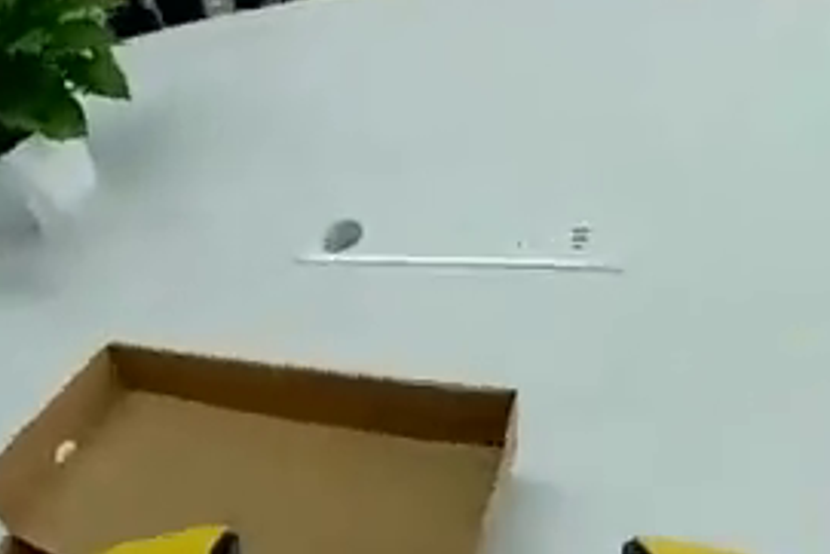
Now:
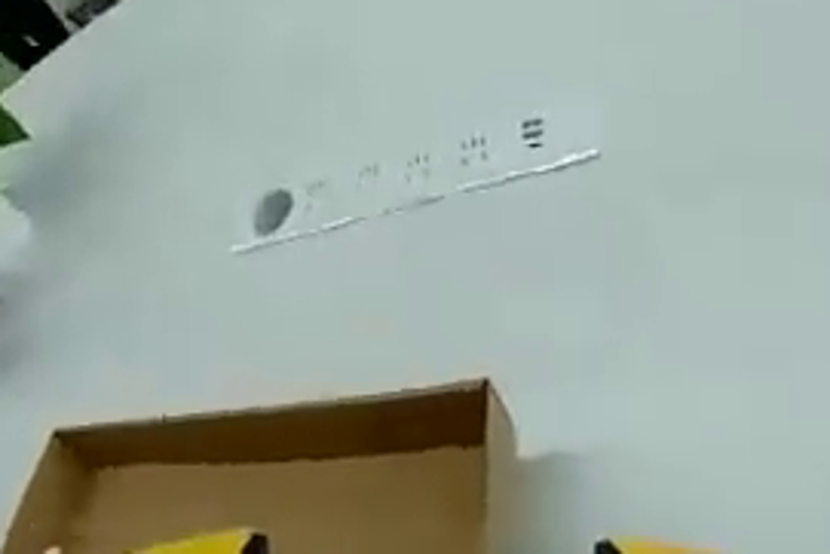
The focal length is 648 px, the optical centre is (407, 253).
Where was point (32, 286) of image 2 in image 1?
[78, 228]
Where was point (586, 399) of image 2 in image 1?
[568, 446]
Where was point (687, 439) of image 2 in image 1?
[640, 494]
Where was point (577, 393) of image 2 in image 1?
[562, 440]
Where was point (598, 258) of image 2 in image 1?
[604, 346]
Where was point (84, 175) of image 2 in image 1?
[160, 151]
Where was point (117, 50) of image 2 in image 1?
[220, 53]
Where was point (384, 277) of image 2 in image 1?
[426, 314]
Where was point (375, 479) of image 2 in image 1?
[391, 454]
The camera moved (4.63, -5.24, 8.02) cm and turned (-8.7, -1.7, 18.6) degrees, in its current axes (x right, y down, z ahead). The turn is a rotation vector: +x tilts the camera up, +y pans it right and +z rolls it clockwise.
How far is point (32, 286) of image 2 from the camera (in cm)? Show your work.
Match in image 1: (78, 228)
Lens distortion: too large to triangulate
Depth by eye: about 66.5 cm
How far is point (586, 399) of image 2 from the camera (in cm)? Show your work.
Match in image 1: (568, 446)
Lens distortion: too large to triangulate
Depth by eye: about 31.9 cm
